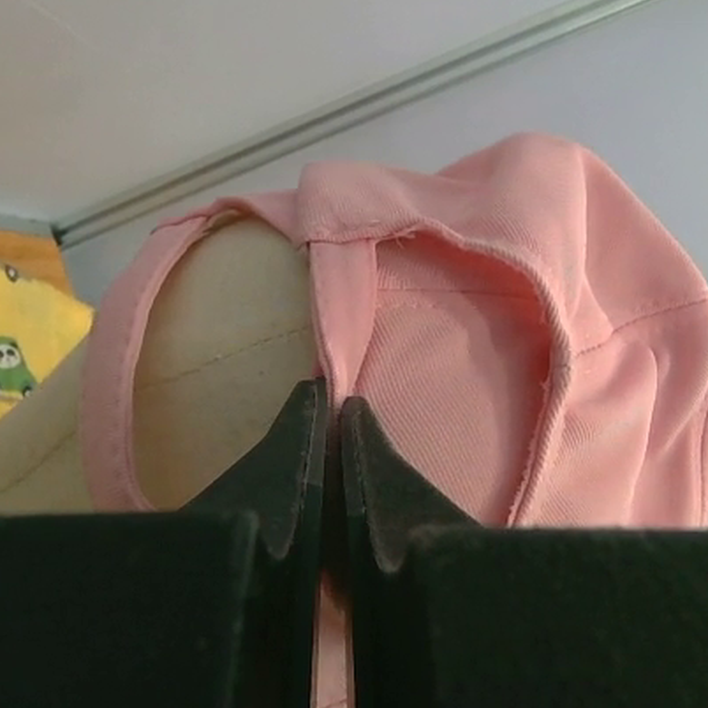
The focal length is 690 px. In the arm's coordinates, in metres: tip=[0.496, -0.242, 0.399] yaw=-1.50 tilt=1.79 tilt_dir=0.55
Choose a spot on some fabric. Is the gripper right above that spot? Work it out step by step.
Fabric: pixel (527, 333)
Going straight down, the gripper lands at: (121, 494)
Offset right in the image ≈ 0.017 m
Offset up in the image ≈ 0.034 m
Image right, in the arm's axes = (cos(yaw), sin(yaw)) = (cos(-1.50), sin(-1.50)) = (0.071, -0.997)
Image up, in the arm's axes = (-sin(yaw), cos(yaw)) = (0.997, 0.071)
Move = offset right × image right + offset up × image up = 0.017 × (0.071, -0.997) + 0.034 × (0.997, 0.071) = (0.035, -0.015) m
New position = tip + move = (0.496, -0.242) + (0.035, -0.015) = (0.531, -0.257) m
Distance to move = √(0.035² + (-0.015)²) = 0.038 m
Lined up (within 0.02 m)? 0.038 ≥ 0.02, so no
